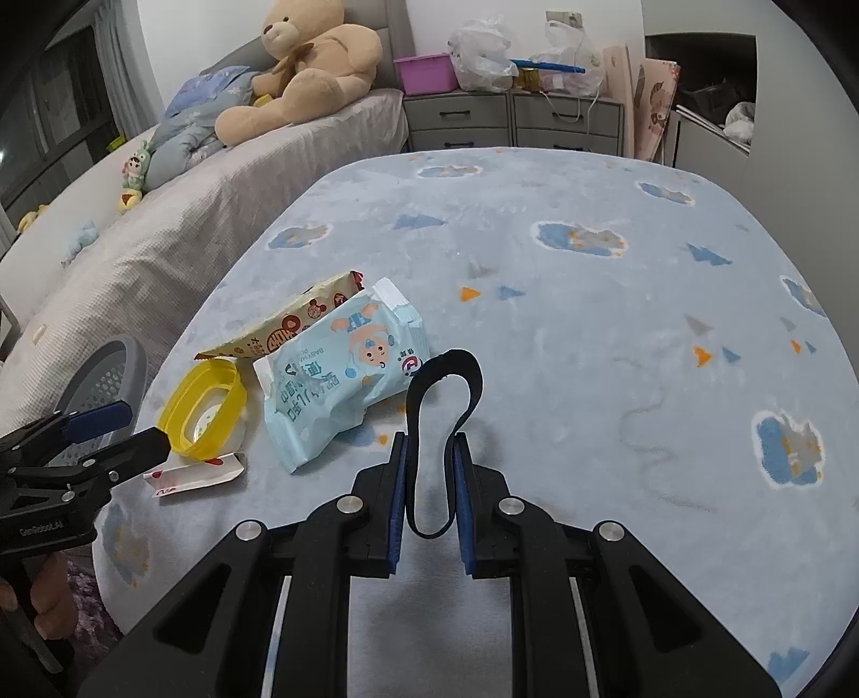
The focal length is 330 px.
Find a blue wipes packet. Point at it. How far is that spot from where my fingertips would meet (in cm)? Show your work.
Where the fingertips would meet: pixel (432, 450), depth ~ 12.9 cm
Blue wipes packet: pixel (362, 355), depth ~ 17.2 cm
Forward = object depth - fingertip depth = 17.2 - 12.9 = 4.3 cm
Right of the fingertips ~ -3.7 cm
Down from the fingertips ~ -3.9 cm
Total distance = sqrt(forward**2 + right**2 + down**2) = sqrt(4.3**2 + (-3.7)**2 + (-3.9)**2) = 6.9 cm
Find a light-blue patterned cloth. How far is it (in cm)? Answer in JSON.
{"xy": [672, 384], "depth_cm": 15.6}
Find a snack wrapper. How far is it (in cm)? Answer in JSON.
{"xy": [320, 299], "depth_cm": 18.7}
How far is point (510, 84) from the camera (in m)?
0.949
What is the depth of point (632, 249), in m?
0.237
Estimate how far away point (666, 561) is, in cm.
10.0
